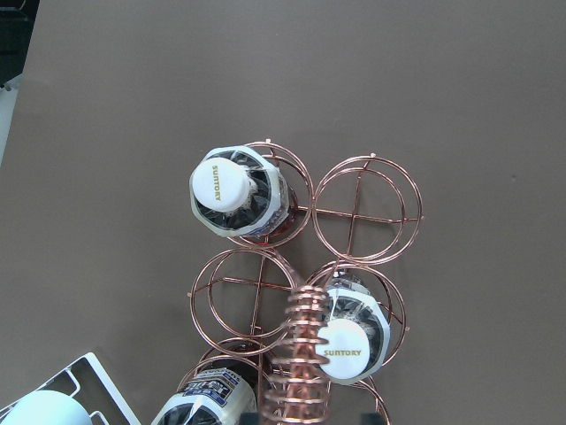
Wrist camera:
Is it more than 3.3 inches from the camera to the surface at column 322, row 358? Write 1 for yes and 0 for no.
1

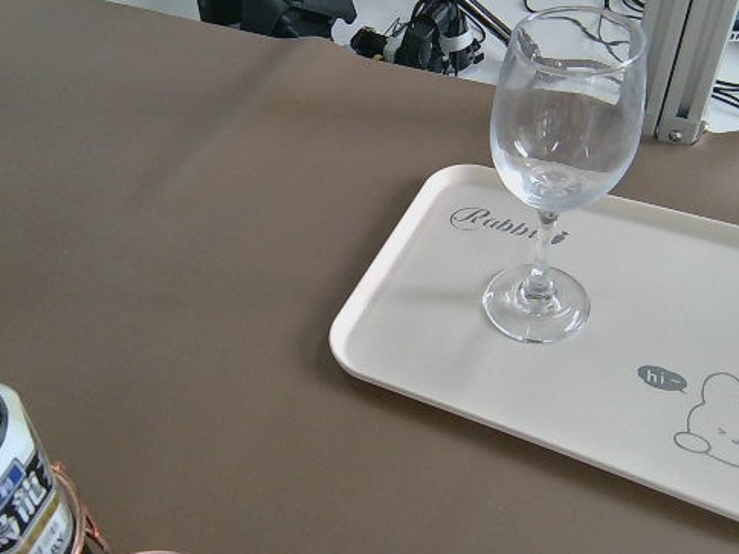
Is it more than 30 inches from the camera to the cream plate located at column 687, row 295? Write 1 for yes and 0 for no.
0

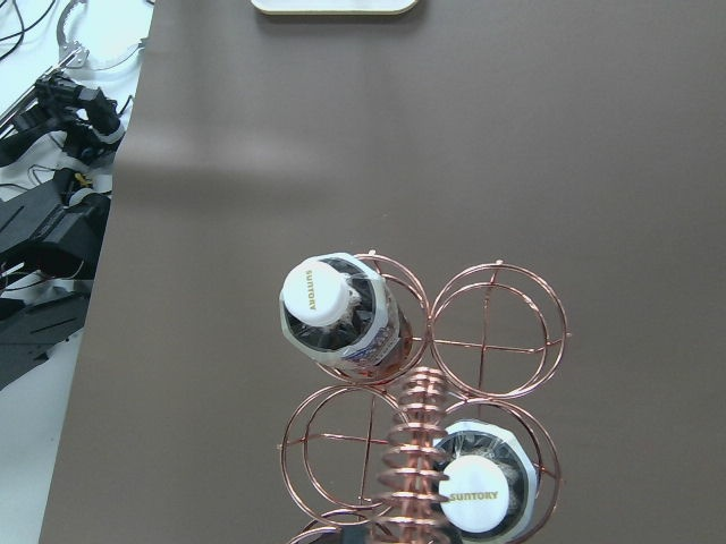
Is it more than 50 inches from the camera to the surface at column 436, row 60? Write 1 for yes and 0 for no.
0

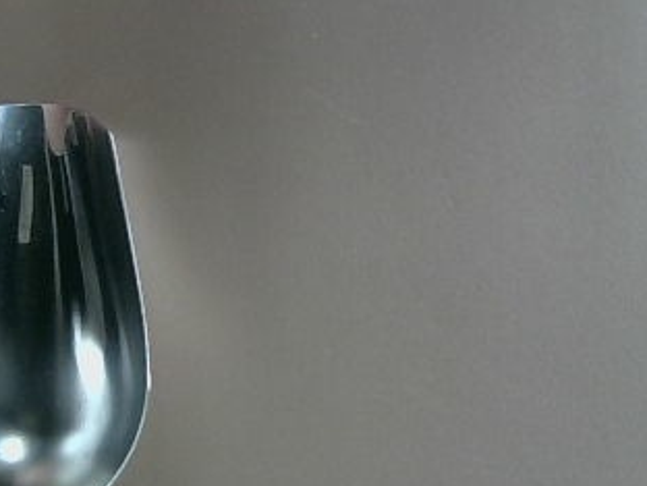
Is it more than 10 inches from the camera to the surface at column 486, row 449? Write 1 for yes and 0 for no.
1

